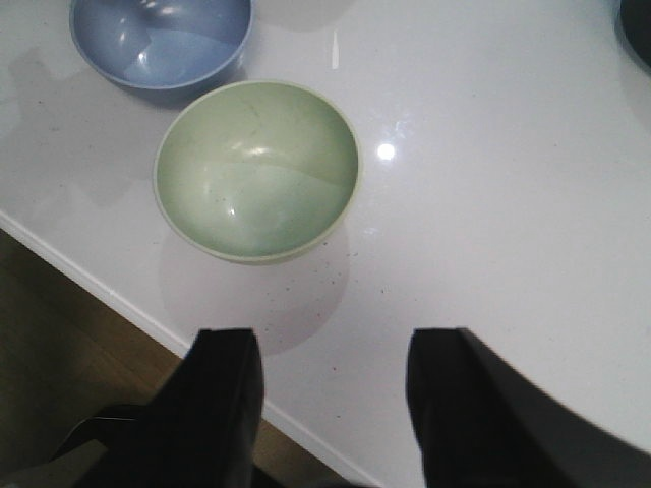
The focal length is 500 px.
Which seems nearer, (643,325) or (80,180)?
(643,325)

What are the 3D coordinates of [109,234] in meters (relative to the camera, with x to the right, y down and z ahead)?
(-0.155, 0.002, 0.367)

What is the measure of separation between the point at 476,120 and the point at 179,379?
362mm

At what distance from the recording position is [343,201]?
325mm

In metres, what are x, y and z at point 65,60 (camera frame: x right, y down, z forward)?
(-0.221, -0.148, 0.435)

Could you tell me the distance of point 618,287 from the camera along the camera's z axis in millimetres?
345

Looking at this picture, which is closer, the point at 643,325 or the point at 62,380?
the point at 643,325

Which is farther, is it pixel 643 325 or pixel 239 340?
pixel 643 325

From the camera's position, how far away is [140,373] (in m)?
1.02

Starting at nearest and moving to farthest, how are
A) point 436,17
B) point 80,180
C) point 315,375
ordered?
point 315,375, point 80,180, point 436,17

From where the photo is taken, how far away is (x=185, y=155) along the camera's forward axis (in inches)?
13.45

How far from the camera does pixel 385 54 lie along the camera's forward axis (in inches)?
16.99

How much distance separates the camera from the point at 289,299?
345 millimetres

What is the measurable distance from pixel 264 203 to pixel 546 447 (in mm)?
306

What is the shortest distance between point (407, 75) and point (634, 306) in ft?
0.80

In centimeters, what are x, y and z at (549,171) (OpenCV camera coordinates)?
(17.3, -4.6, 38.2)

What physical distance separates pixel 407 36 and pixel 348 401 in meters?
0.31

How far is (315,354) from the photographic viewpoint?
0.33 metres

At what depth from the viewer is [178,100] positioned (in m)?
0.39

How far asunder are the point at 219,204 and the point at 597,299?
0.882ft

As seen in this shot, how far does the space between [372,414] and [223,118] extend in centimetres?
22.2

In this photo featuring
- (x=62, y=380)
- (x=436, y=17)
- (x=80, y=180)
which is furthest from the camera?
(x=62, y=380)

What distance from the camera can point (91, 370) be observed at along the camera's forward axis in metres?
1.03
